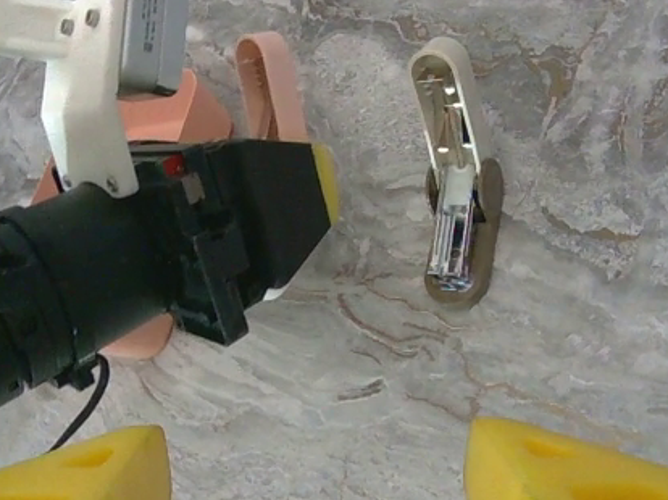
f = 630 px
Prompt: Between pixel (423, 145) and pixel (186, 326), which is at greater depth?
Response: Pixel (423, 145) is more distant.

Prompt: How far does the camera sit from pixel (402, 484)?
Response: 26.4 cm, roughly.

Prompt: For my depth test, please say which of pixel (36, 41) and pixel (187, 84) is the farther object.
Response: I'd go with pixel (187, 84).

